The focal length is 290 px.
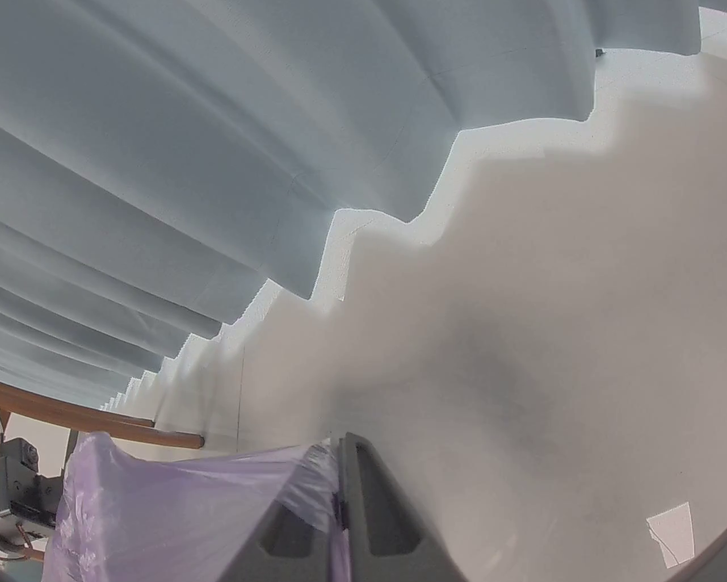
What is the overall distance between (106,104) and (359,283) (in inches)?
13.28

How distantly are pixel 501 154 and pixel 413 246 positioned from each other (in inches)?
5.73

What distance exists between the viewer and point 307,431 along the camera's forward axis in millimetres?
321

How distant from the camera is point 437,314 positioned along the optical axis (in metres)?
0.28

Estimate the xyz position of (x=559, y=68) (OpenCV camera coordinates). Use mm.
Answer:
(184, -203, 202)

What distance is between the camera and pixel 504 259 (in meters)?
0.26

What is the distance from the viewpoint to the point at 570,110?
0.777ft

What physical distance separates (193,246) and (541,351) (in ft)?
1.47

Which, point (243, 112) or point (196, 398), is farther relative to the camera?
point (196, 398)

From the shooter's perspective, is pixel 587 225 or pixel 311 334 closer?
pixel 587 225

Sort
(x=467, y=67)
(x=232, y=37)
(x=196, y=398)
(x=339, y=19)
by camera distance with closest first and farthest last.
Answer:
(x=232, y=37)
(x=339, y=19)
(x=467, y=67)
(x=196, y=398)

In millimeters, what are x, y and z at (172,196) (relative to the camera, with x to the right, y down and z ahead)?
(-186, -93, 246)

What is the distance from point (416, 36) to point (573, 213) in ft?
0.74

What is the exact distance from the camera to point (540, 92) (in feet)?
0.78

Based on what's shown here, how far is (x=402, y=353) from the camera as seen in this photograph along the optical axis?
290 millimetres

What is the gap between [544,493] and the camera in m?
0.17

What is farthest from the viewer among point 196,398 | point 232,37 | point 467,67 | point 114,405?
point 114,405

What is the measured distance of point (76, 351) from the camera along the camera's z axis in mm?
576

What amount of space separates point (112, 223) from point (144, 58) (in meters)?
0.22

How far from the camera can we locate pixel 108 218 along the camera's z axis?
30.2 cm

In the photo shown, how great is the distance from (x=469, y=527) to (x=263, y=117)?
0.43 meters

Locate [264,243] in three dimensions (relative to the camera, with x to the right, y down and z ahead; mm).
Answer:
(-114, -55, 328)

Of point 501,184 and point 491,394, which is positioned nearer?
point 491,394
